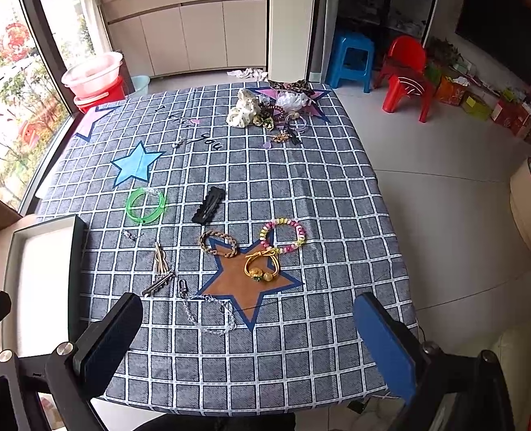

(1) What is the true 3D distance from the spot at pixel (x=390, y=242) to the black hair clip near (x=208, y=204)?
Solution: 33.1 cm
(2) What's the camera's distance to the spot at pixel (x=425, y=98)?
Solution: 135.8 cm
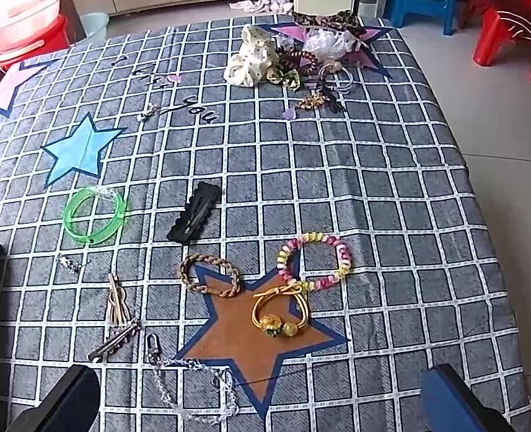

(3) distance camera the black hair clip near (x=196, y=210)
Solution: 40.9 cm
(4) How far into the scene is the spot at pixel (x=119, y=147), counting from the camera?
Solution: 47.2 cm
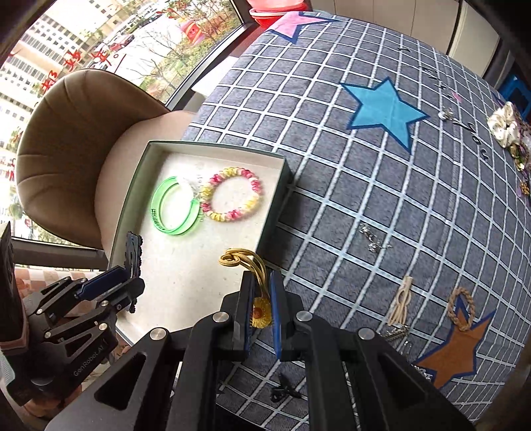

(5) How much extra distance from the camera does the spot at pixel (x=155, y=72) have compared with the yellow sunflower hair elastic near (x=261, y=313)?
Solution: 80.8 cm
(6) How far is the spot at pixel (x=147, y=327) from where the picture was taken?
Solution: 24.5 cm
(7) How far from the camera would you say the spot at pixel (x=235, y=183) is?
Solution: 23.3 cm
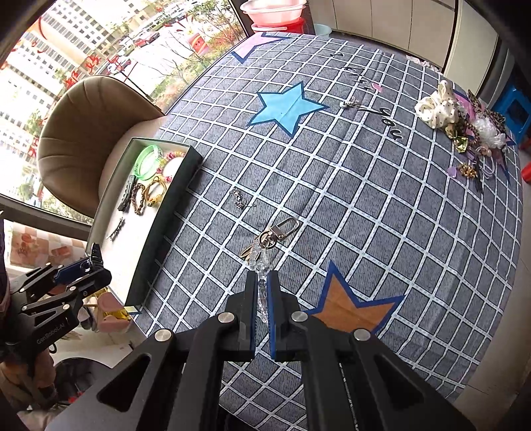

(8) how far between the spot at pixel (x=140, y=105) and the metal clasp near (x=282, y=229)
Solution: 72.2 cm
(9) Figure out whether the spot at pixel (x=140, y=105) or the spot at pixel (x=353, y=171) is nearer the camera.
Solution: the spot at pixel (x=353, y=171)
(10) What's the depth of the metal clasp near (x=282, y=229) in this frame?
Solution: 25.2 cm
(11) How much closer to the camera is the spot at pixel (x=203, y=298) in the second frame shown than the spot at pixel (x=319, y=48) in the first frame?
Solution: 104.5 cm
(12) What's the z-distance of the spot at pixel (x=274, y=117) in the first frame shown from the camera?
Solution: 55.2 cm
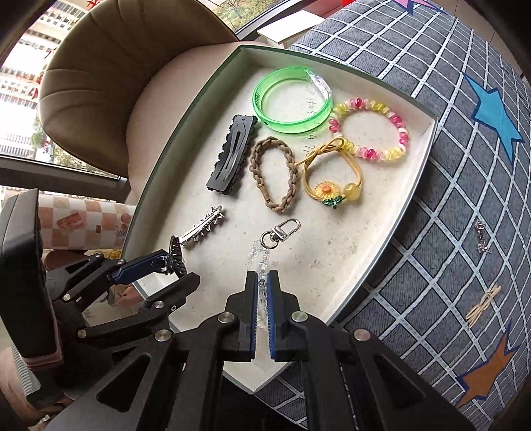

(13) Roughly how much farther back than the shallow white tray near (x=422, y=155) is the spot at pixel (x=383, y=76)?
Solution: 2.6 cm
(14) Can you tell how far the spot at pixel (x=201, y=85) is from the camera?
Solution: 36.6 cm
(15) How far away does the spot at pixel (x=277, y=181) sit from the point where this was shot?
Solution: 17.1 cm
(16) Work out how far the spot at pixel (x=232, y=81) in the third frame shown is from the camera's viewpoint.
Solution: 26.9 cm
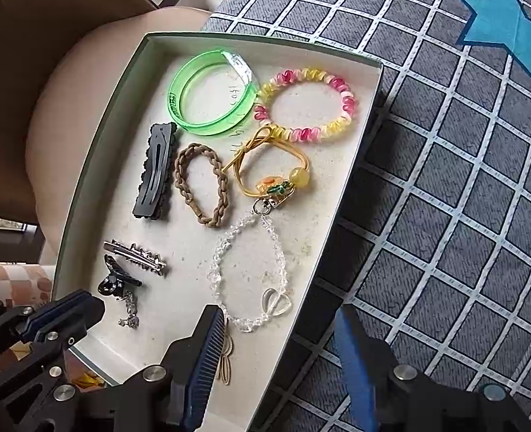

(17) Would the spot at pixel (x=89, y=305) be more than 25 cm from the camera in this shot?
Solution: no
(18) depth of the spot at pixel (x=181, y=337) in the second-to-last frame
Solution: 6.6 cm
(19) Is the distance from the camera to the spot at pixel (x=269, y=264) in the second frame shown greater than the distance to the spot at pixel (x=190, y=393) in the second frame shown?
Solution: yes
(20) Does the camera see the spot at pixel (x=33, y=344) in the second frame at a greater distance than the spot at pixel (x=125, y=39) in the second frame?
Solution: no
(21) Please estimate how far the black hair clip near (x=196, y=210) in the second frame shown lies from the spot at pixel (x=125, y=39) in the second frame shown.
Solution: 43.2 cm
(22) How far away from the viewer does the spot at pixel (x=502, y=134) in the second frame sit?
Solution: 123.4 cm
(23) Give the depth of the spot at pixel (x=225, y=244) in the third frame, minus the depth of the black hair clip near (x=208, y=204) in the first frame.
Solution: -20.2 cm
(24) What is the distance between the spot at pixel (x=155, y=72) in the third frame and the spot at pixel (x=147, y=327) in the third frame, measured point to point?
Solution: 144.8 cm
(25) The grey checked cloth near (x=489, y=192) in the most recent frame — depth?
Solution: 18.0 cm
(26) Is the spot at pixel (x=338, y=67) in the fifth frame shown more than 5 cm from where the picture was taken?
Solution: yes
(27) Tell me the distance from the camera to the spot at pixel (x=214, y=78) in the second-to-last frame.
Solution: 16.8 cm
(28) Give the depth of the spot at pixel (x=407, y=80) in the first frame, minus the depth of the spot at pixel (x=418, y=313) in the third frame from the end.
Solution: 111.9 cm
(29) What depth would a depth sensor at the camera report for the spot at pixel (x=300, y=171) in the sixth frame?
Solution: 20.5 cm
